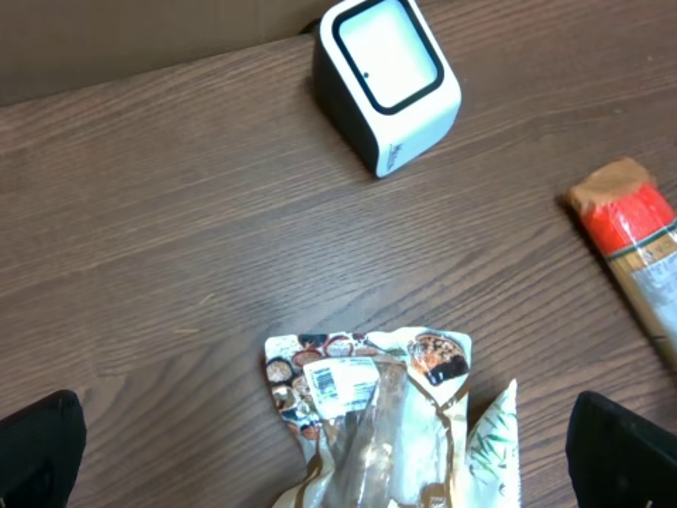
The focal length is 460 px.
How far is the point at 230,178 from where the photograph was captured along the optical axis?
15.41 inches

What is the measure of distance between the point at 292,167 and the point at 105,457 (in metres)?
0.269

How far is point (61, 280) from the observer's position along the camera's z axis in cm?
34.9

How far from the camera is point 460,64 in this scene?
0.457m

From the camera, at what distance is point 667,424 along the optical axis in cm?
38.2

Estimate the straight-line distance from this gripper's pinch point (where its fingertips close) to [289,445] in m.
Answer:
0.266

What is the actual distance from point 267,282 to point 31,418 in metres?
0.294

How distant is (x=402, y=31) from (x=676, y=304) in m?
0.310

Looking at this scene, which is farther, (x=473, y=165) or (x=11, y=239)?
(x=473, y=165)

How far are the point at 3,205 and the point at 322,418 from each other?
15.56 inches

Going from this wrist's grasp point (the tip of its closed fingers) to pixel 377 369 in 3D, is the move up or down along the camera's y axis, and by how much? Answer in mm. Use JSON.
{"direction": "down", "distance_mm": 46}

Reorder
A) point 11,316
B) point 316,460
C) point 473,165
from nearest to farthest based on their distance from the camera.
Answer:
point 316,460 < point 11,316 < point 473,165

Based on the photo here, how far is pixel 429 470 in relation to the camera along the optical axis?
313 millimetres

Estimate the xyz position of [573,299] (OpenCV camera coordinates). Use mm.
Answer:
(202, 40, 402)

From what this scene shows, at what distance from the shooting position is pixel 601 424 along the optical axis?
8.4cm

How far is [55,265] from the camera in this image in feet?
1.153

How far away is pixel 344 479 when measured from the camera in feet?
0.198

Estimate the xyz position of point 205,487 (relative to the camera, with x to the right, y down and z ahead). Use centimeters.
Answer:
(-9.6, 16.7, 32.2)

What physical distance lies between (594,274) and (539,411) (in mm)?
132

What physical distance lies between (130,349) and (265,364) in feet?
0.361

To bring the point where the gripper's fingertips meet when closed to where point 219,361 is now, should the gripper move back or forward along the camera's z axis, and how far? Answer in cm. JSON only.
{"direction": "forward", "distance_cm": 25.3}

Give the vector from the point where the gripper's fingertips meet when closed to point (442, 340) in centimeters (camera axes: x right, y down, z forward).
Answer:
(8.1, 3.0, 24.4)

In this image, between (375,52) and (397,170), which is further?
(397,170)

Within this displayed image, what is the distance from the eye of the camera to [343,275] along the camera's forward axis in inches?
14.97

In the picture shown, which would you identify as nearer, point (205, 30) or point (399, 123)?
point (399, 123)

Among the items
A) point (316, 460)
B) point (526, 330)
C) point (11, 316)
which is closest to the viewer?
point (316, 460)

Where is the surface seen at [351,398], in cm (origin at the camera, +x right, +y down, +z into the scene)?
(0.9, 9.8, 31.2)
